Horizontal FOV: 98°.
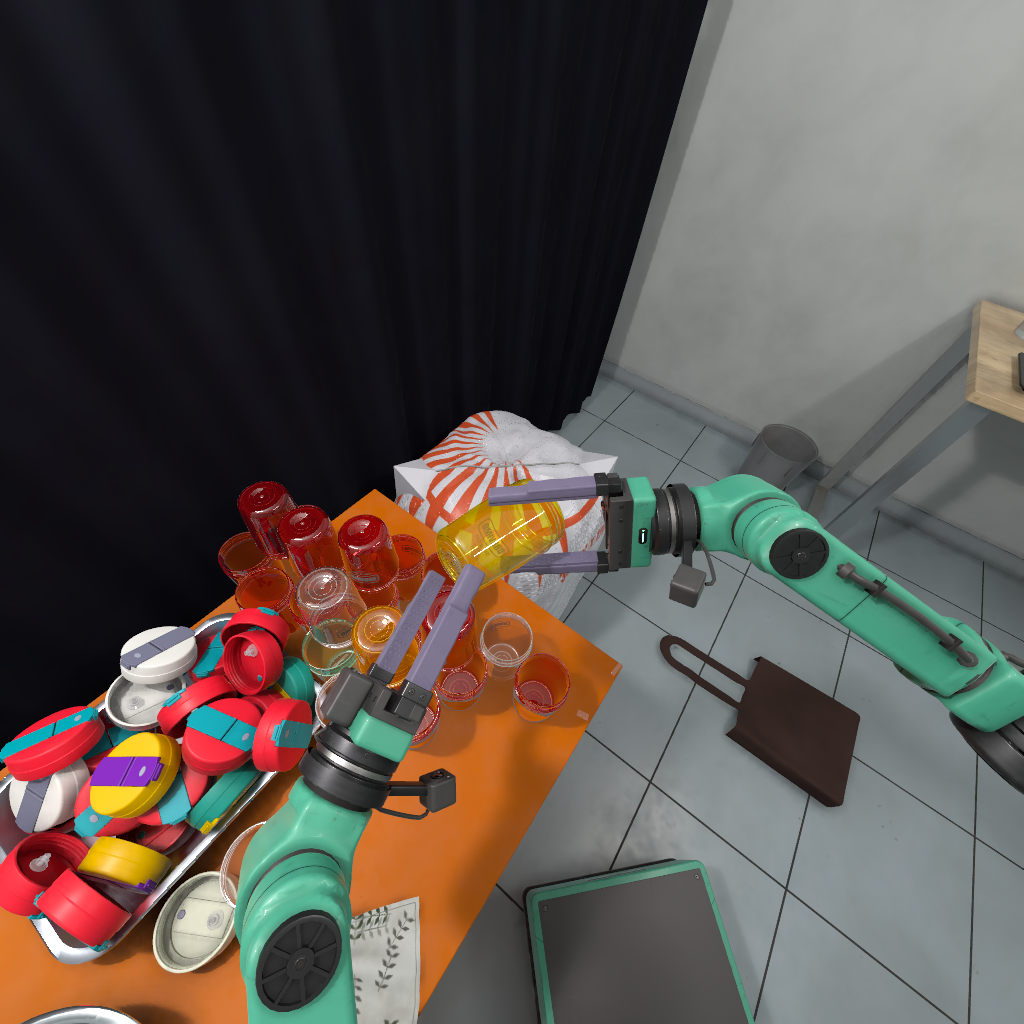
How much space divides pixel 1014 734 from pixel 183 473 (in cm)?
104.7

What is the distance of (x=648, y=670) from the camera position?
148.0cm

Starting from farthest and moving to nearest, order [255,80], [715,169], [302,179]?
1. [715,169]
2. [302,179]
3. [255,80]

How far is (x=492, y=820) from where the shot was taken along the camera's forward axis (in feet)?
1.96

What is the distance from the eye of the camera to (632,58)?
3.674ft

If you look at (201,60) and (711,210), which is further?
(711,210)

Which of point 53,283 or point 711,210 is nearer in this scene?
point 53,283

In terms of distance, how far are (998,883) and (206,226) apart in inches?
91.20

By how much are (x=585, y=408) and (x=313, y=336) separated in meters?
1.69

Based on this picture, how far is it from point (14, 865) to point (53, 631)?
14.15 inches

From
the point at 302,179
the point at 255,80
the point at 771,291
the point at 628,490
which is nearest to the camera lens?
the point at 628,490

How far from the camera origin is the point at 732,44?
4.719 ft

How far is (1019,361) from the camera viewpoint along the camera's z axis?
116.7cm

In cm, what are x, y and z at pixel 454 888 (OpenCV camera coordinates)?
(-7.2, 47.3, 55.2)

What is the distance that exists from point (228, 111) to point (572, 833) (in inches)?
62.56

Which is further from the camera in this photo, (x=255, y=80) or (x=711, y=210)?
(x=711, y=210)

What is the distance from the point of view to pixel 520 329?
1370mm

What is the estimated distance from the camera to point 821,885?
45.99 inches

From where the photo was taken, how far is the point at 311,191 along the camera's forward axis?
2.185ft

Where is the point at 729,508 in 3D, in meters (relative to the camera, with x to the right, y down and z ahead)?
(0.188, -0.003, 0.380)

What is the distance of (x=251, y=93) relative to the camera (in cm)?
55.4

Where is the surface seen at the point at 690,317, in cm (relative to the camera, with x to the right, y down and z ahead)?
(82.6, -90.0, 203.3)

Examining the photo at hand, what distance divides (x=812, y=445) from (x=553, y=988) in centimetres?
199.3
